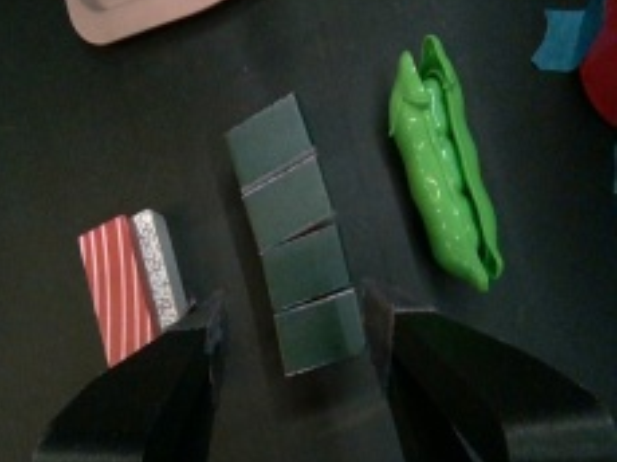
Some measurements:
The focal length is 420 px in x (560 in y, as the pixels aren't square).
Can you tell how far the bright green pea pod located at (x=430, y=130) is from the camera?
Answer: The depth is 19.4 centimetres.
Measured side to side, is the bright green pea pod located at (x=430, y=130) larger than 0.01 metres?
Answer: Yes.
